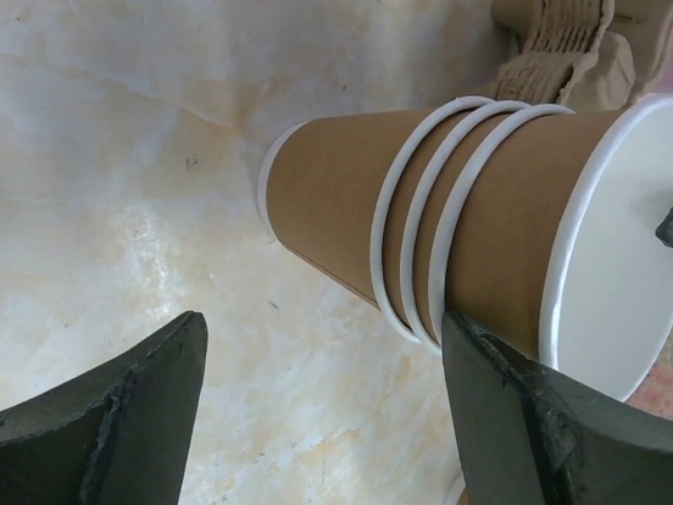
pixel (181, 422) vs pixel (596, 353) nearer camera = Pixel (181, 422).
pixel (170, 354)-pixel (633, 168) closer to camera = Pixel (170, 354).
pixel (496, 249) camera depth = 131 millimeters.
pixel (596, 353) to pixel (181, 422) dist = 112 millimeters.
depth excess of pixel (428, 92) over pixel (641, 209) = 143 millimeters.
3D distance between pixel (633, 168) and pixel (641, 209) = 19 millimeters.
